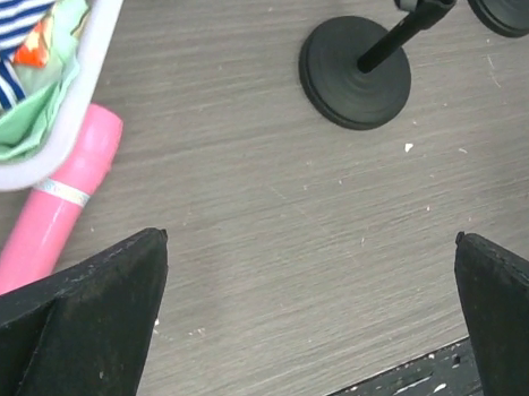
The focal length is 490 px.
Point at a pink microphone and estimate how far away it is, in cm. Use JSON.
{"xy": [59, 196], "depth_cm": 32.8}
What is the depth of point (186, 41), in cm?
41.6
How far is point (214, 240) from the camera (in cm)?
39.6
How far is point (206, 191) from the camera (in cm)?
40.0
